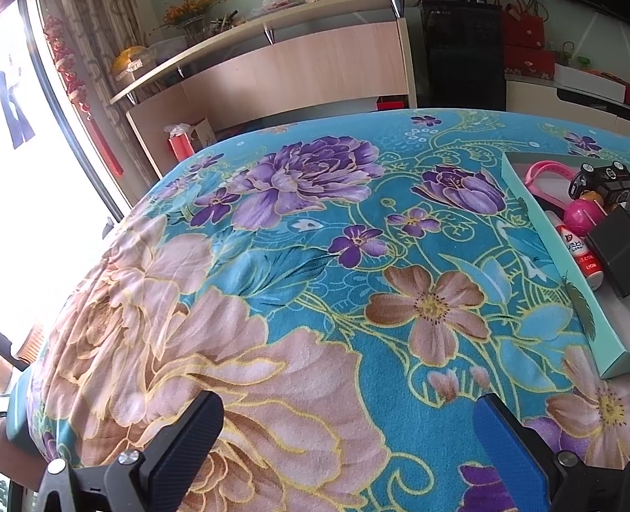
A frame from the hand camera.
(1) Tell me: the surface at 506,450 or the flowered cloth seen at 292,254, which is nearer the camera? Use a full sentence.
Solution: Comparing the surface at 506,450 with the flowered cloth seen at 292,254, the nearer to the camera is the surface at 506,450.
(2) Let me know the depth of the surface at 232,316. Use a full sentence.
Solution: From the lens, the surface at 232,316 is about 210 mm away.
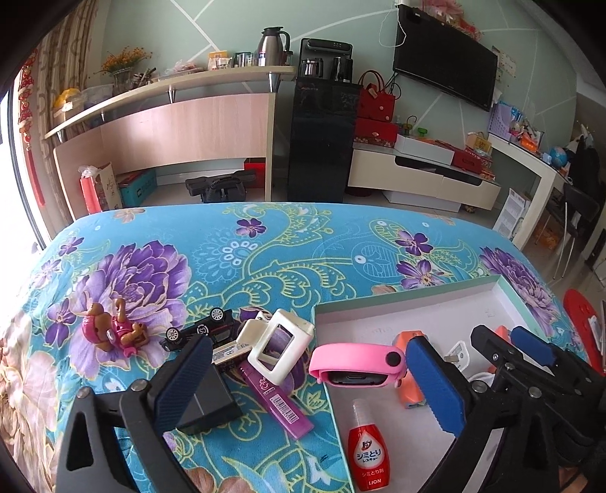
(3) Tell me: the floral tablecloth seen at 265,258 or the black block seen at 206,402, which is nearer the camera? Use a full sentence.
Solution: Comparing the floral tablecloth seen at 265,258 with the black block seen at 206,402, the nearer to the camera is the black block.
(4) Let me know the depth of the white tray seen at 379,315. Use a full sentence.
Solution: From the lens, the white tray seen at 379,315 is about 234 mm away.
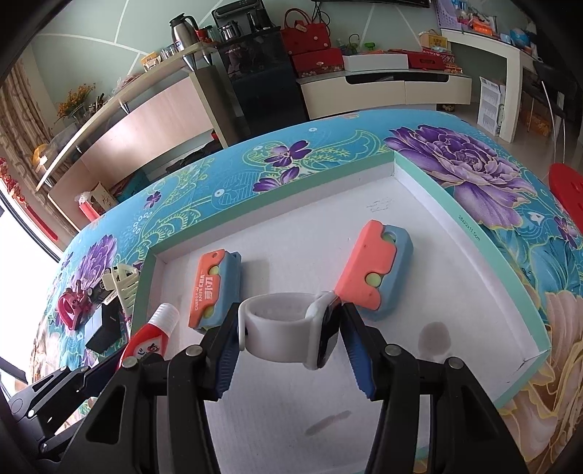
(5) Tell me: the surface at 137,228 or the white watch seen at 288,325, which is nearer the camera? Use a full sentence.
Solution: Comparing the surface at 137,228 with the white watch seen at 288,325, the nearer to the camera is the white watch seen at 288,325.
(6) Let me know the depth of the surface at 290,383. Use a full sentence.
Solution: From the lens, the surface at 290,383 is about 127 mm away.
